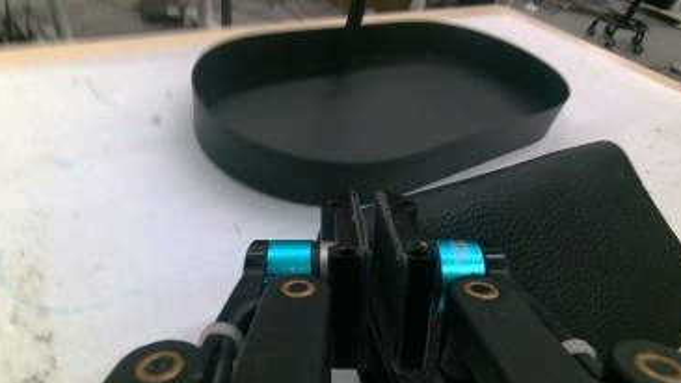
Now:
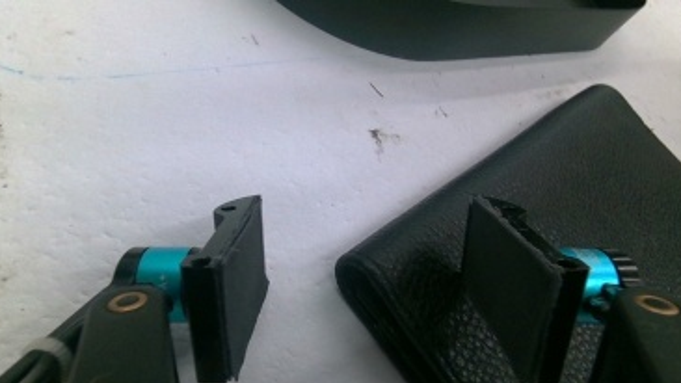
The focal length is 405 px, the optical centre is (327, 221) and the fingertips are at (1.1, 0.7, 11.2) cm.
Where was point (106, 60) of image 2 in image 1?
[126, 281]
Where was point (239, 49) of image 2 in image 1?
[225, 241]
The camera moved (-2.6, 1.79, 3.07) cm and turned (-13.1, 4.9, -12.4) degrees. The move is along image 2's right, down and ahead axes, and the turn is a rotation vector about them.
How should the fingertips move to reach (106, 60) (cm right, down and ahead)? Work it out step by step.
Match in image 1: (126, 281)
Lens distortion: small
Corrected for the turn = (126, 281) rotated by (13.1, -4.9, 12.4) degrees = (81, 138)
Disparity in y = 138 - 60 = 78 px
Pixels from centre = 138 - 221 = -83 px
Depth = (focal length × move down - pixels from centre × move ahead) / disparity = (405 × 1.79 - (-83) × 3.07) / 78 = (724.95 - (-254.81)) / 78 = 979.76 / 78 = 12.6 cm
Right of the camera ≈ -7.0 cm
Down from the camera ≈ -5.1 cm
From the fingertips = (right, down, depth) - fingertips = (-7.0, -5.1, 12.6) - (1.1, 0.7, 11.2) = (-8.1, -5.8, 1.4) cm
Is that point where the fingertips would close? no
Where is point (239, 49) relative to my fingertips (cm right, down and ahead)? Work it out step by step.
Match in image 1: (225, 241)
Lens distortion: small
Corrected for the turn = (225, 241) rotated by (13.1, -4.9, 12.4) degrees = (193, 120)
Disparity in y = 120 - 49 = 71 px
Pixels from centre = 120 - 221 = -101 px
Depth = (focal length × move down - pixels from centre × move ahead) / disparity = (405 × 1.79 - (-101) × 3.07) / 71 = (724.95 - (-310.07)) / 71 = 1035.02 / 71 = 14.6 cm
Right of the camera = (x - centre x) × depth / focal length = (239 - 327) × 14.6 / 405 = -3.2 cm
Down from the camera = (y - centre y) × depth / focal length = (49 - 221) × 14.6 / 405 = -6.2 cm
From the fingertips = (right, down, depth) - fingertips = (-3.2, -6.2, 14.6) - (1.1, 0.7, 11.2) = (-4.3, -6.9, 3.4) cm
Is that point where the fingertips would close? no
